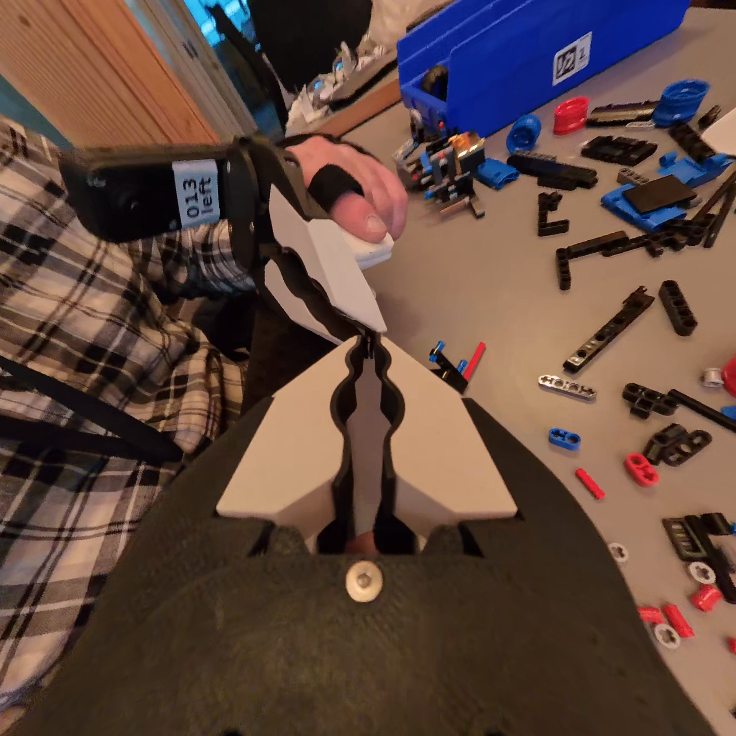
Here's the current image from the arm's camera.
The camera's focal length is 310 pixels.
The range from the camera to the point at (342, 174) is 16.8 cm.
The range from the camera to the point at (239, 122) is 446.4 cm.
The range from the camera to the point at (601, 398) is 18.0 cm.
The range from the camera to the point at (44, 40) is 44.4 cm.
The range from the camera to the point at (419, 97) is 43.7 cm.
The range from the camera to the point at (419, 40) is 45.8 cm.
